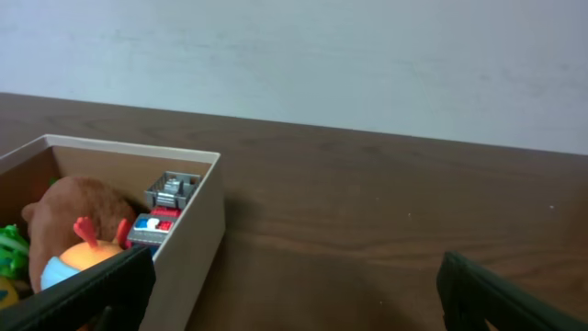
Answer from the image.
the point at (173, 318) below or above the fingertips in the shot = below
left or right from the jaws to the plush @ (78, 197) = left
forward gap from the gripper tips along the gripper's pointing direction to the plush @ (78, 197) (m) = 0.134
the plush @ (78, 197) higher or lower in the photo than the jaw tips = higher
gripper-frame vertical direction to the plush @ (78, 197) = down
